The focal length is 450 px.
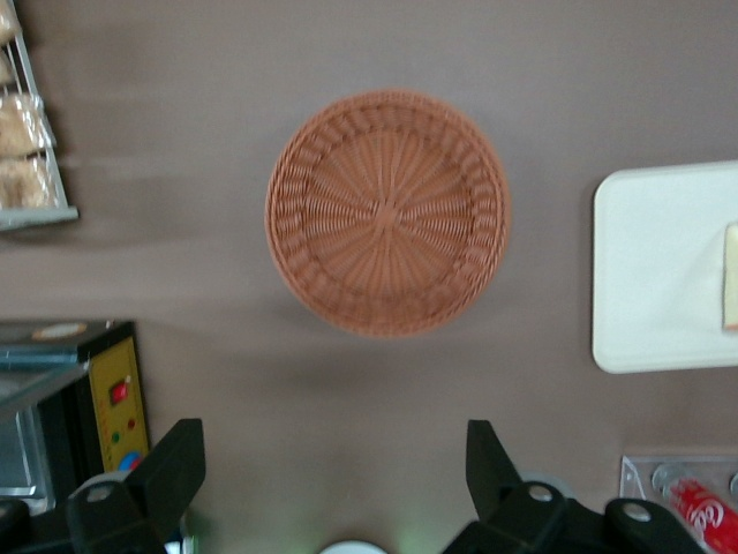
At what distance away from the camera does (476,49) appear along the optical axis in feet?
1.781

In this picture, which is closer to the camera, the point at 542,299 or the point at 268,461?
the point at 542,299

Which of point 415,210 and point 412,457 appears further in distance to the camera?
point 412,457

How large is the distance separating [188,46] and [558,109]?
0.469m

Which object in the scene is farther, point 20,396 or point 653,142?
point 653,142

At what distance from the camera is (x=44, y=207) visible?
56.9 cm

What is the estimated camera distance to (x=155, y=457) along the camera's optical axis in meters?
0.121

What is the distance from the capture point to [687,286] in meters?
0.585

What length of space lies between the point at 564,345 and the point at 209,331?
0.493 meters

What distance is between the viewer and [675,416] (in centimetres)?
62.1

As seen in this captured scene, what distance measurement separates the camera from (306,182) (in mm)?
566

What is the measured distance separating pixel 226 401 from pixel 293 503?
0.624 ft

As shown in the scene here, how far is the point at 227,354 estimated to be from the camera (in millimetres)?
635

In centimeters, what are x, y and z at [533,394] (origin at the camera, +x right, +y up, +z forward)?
(22.6, -15.6, 62.5)

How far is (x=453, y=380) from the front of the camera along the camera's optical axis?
626mm

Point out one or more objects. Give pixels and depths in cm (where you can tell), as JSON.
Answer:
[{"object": "sandwich", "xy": [730, 277]}, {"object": "empty basket", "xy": [388, 214], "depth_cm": 57.9}]

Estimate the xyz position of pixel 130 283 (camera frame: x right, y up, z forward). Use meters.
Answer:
(-0.337, 0.000, 0.621)

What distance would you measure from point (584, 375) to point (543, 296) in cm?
12.9
